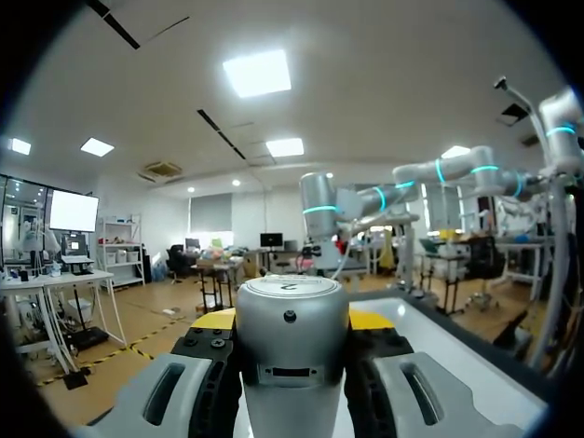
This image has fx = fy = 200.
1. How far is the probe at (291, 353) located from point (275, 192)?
507.9 centimeters
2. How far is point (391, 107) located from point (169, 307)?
436.5 centimeters
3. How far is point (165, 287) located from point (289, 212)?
352.4 centimeters
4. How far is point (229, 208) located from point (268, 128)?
296.4 centimeters
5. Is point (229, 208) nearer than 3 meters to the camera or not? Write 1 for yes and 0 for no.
0
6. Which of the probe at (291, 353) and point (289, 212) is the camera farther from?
point (289, 212)
